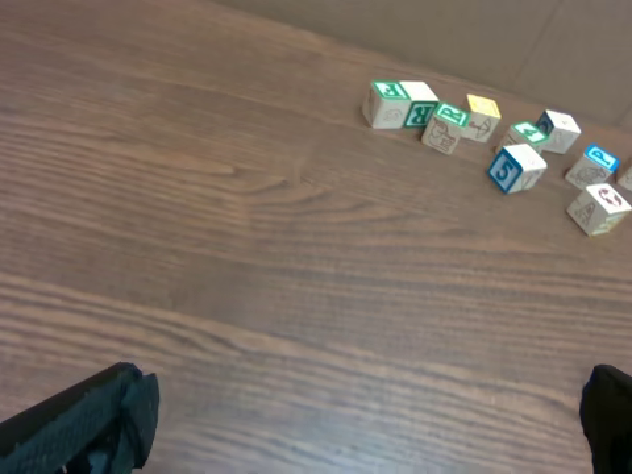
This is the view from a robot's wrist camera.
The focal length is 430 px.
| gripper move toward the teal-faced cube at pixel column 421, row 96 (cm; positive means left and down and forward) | [-6.1, -1.7, 33.4] |
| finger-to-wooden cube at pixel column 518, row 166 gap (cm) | 30.9 |
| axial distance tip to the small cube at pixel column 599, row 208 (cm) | 25.5 |
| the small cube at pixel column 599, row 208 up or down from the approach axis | down |
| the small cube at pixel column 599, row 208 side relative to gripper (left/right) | right |
